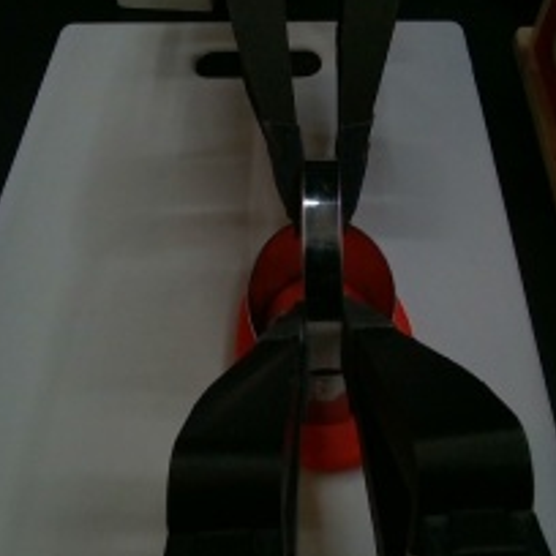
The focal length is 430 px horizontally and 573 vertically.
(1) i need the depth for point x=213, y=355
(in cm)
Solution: 19.9 cm
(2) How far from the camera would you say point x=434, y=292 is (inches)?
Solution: 8.1 in
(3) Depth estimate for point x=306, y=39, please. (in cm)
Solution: 29.3 cm
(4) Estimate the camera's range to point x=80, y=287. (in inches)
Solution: 8.6 in
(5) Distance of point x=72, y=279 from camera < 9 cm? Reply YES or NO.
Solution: NO
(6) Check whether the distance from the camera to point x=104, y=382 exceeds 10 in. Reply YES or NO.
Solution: NO
